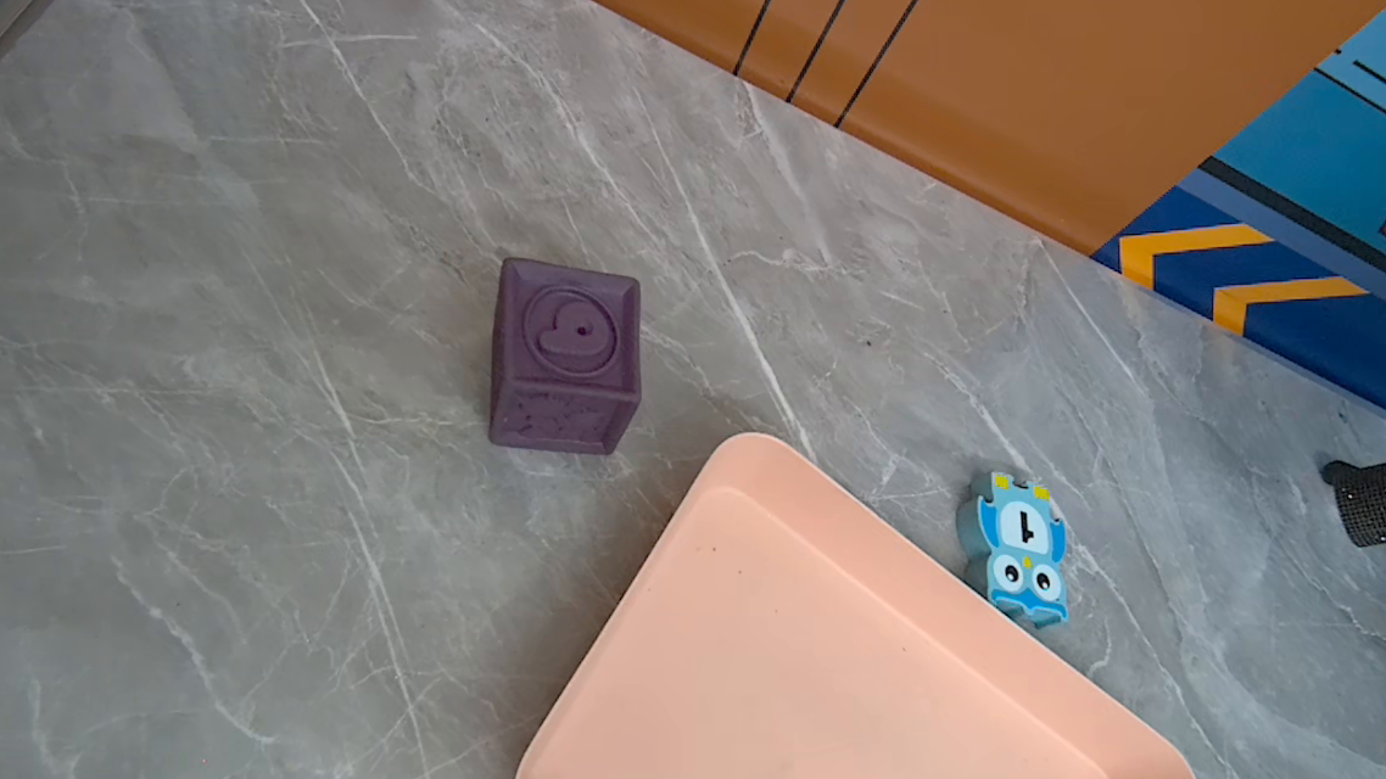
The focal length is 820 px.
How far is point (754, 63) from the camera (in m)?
0.50
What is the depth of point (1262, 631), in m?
0.47
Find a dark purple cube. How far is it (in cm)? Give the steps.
Pixel: (566, 353)
Endpoints: (562, 452), (572, 267)
Size in the image = sqrt((572 - 562)^2 + (452 - 267)^2) = 185 px
Actual size: about 7.2 cm
Distance = focal length * actual size / size in the image = 820 * 7.2 / 185 = 31.9 cm
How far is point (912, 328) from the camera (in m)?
0.46
